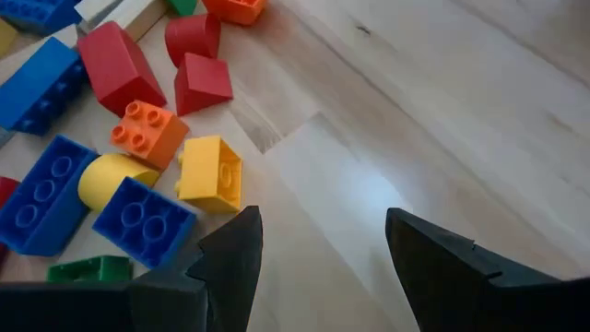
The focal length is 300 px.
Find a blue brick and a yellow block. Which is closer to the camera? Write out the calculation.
Blue brick: pixel (43, 211), depth ≈ 17.0 cm
Yellow block: pixel (207, 188), depth ≈ 14.1 cm
Depths: 14.1 < 17.0
Answer: yellow block
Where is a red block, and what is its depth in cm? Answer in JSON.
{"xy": [123, 82], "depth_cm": 17.8}
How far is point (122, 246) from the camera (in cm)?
14.7
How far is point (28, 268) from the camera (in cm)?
18.1
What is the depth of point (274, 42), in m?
0.205
